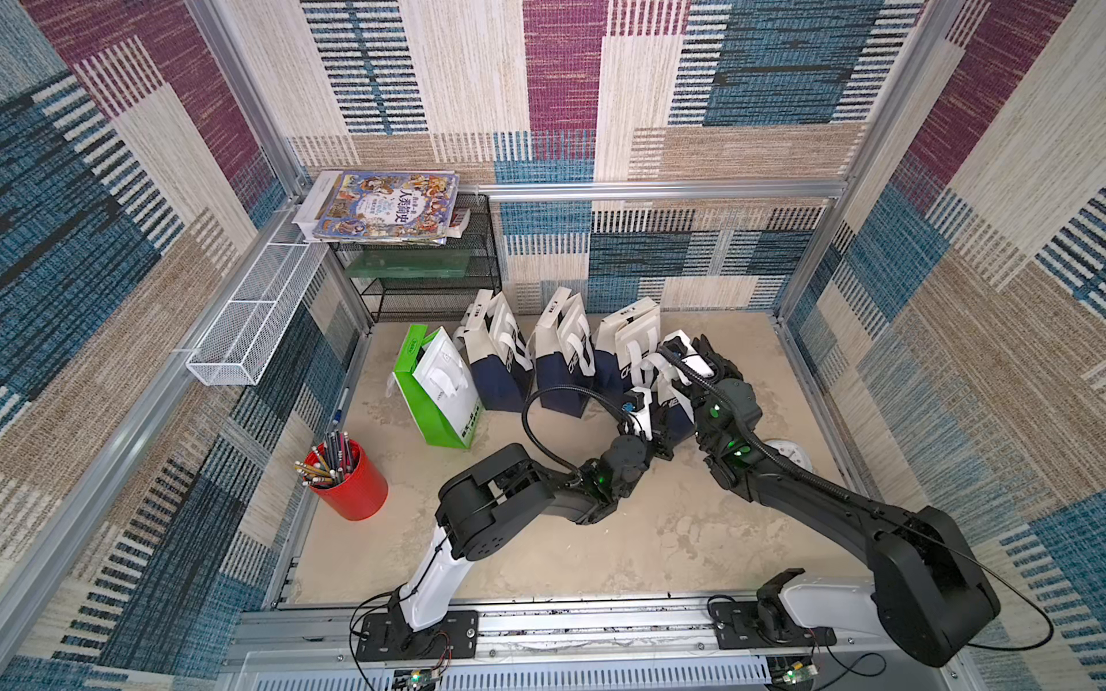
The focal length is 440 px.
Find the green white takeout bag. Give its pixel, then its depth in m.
(435, 383), 0.808 m
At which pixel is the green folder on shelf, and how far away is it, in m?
(391, 263), 1.000 m
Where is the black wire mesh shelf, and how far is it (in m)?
(393, 281), 1.159 m
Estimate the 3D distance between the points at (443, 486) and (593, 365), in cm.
48.0
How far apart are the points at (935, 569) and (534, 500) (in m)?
0.442
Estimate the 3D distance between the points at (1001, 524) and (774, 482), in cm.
41.4
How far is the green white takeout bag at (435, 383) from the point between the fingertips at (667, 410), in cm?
45.4
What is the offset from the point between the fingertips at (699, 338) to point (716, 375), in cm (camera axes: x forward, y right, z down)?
-8.2, 0.2, 6.5
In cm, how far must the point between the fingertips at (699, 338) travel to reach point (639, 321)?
11.6
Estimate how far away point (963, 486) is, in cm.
72.6
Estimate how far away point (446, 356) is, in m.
0.849
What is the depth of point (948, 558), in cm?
43.2
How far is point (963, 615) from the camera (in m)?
0.426
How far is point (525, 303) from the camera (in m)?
1.230
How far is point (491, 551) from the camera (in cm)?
52.9
